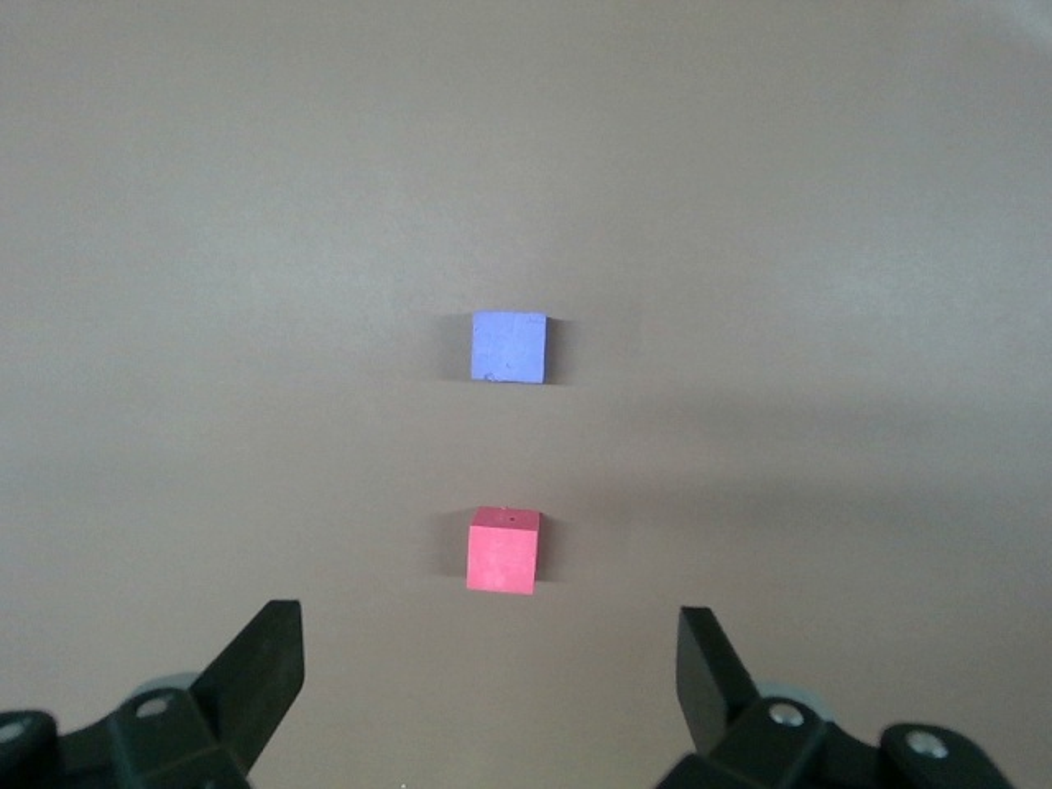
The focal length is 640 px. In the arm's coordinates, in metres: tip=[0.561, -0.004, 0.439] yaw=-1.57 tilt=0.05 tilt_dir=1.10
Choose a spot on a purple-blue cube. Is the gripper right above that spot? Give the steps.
Purple-blue cube: at (510, 337)
Where the gripper would land: (541, 435)
Error right in the picture ≈ -0.024 m
Error up in the picture ≈ 0.092 m
Picture right, in the arm's axes = (cos(yaw), sin(yaw)) = (cos(-1.57), sin(-1.57)) = (0.001, -1.000)
Picture up, in the arm's axes = (-sin(yaw), cos(yaw)) = (1.000, 0.001)
Move = error right × picture right + error up × picture up = -0.024 × (0.001, -1.000) + 0.092 × (1.000, 0.001) = (0.092, 0.024) m
New position = tip + move = (0.561, -0.004) + (0.092, 0.024) = (0.653, 0.020) m
Length of the move = √(0.092² + 0.024²) = 0.095 m
Lined up (within 0.02 m)? 0.095 ≥ 0.02, so no
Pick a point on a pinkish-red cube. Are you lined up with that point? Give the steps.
Pinkish-red cube: at (502, 541)
Where the gripper would land: (541, 435)
Error right in the picture ≈ -0.034 m
Error up in the picture ≈ -0.087 m
Picture right, in the arm's axes = (cos(yaw), sin(yaw)) = (cos(-1.57), sin(-1.57)) = (0.001, -1.000)
Picture up, in the arm's axes = (-sin(yaw), cos(yaw)) = (1.000, 0.001)
Move = error right × picture right + error up × picture up = -0.034 × (0.001, -1.000) + (-0.087) × (1.000, 0.001) = (-0.087, 0.034) m
New position = tip + move = (0.561, -0.004) + (-0.087, 0.034) = (0.474, 0.030) m
Length of the move = √((-0.087)² + 0.034²) = 0.093 m
Lined up (within 0.02 m)? 0.093 ≥ 0.02, so no
